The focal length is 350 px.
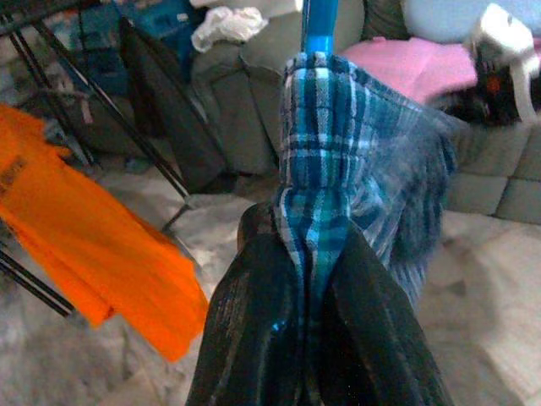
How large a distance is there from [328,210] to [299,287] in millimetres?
17

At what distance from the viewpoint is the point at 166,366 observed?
3.039ft

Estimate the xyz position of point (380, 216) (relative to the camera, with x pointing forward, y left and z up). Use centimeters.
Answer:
(12.0, -3.8, -0.5)

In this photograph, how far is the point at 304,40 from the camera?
0.269ft

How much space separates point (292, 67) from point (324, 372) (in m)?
0.06

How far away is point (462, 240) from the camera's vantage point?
1.00 metres

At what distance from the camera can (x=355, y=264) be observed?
6.4 centimetres

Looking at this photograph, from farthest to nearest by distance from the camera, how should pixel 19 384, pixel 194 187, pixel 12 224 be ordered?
pixel 19 384
pixel 194 187
pixel 12 224

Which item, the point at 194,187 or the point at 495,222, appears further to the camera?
the point at 495,222

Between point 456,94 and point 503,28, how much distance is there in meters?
0.07

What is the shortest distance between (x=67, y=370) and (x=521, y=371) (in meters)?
1.18

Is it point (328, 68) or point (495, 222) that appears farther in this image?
point (495, 222)

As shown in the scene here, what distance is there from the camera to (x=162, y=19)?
107.1 cm

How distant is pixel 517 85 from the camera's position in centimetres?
31.2

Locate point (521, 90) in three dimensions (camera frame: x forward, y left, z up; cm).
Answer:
(31.2, -22.7, 10.2)

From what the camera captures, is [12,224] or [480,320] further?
[480,320]

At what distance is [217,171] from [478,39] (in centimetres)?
57.6

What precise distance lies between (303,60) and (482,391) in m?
0.94

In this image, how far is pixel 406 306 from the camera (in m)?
0.06

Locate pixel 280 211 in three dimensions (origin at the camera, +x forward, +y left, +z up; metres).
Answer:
(0.072, -0.001, -0.002)

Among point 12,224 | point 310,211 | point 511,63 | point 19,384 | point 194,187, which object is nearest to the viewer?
point 310,211

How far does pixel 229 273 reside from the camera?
6.6cm

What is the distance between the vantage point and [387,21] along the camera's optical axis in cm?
111.7
